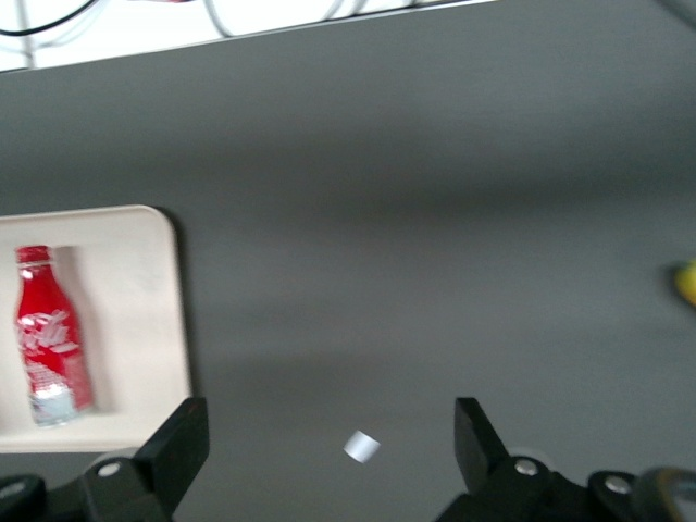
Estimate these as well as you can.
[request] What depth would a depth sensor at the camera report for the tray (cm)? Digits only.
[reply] 45.4
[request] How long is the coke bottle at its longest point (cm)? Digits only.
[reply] 18.2
